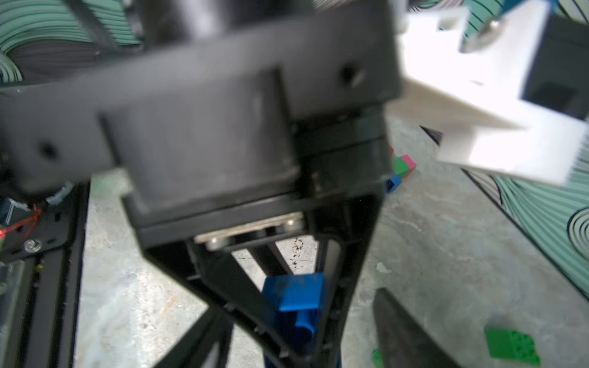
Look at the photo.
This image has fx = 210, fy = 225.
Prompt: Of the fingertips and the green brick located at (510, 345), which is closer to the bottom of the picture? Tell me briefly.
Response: The green brick located at (510, 345) is closer to the bottom edge than the fingertips.

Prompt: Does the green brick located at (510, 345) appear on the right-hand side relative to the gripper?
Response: Yep

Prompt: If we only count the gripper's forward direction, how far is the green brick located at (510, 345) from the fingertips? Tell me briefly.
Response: 9.2 centimetres in the pointing direction.

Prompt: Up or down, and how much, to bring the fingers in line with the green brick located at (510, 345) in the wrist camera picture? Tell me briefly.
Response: Just 21.2 centimetres down.

